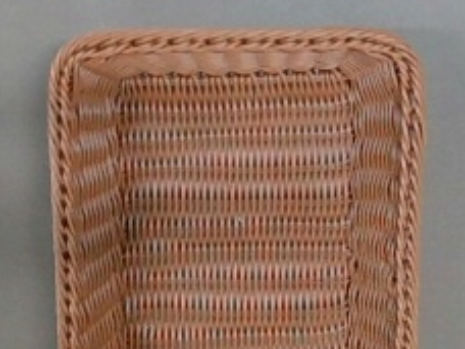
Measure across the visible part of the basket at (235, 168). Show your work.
Physical span ≈ 23.5 cm
Edge pixels: (59, 274), (414, 270)
Span in the image = √((414 - 59)² + (274 - 270)²) = 355 px
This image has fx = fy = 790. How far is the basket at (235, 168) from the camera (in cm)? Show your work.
Depth = focal length · physical span / span in the image = 790 · 23.5 / 355 = 52.3 cm
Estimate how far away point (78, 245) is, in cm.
52.8
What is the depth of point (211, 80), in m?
0.556
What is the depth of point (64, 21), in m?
0.554
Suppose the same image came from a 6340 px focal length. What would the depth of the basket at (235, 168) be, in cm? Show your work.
Depth = focal length · physical span / span in the image = 6340 · 23.5 / 355 = 419.7 cm
